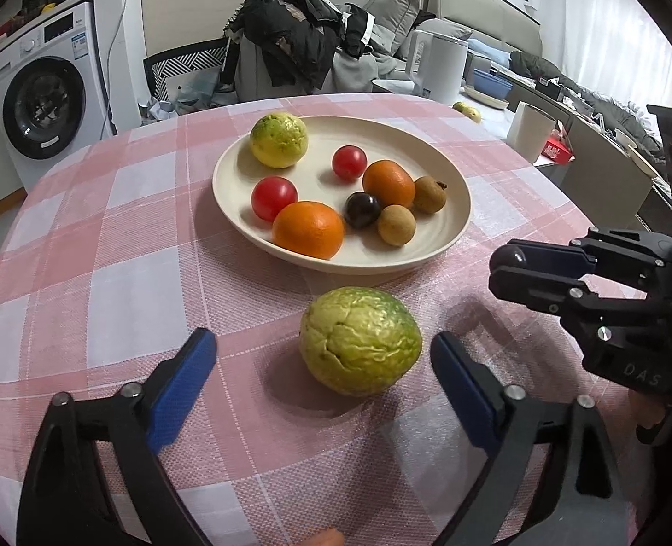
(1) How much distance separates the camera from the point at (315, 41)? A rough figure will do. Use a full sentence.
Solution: The camera sees the point at (315, 41) at a depth of 77 cm.
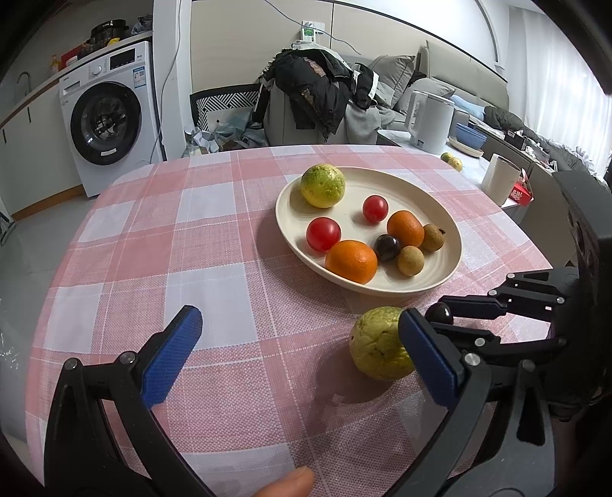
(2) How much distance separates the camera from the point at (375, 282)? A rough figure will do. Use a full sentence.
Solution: The camera sees the point at (375, 282) at a depth of 19 cm.
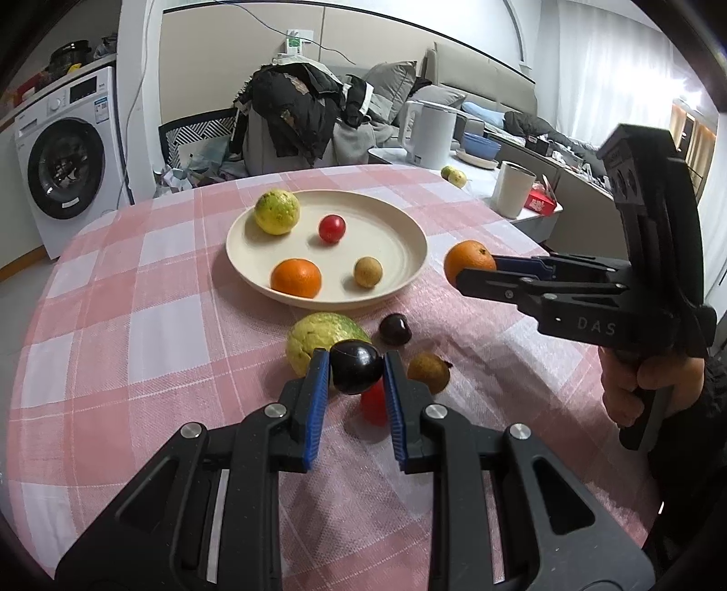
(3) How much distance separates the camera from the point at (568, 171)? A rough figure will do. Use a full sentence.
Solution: The camera sees the point at (568, 171) at a depth of 88 cm.
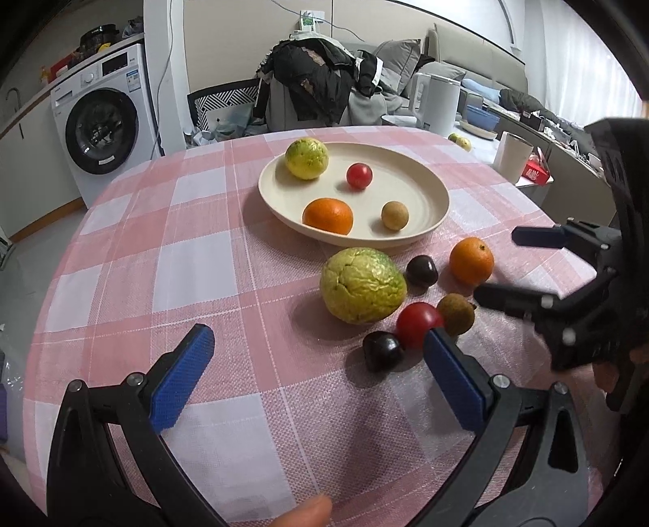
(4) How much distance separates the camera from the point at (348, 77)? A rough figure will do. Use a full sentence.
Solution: The camera sees the point at (348, 77) at a depth of 99 cm.
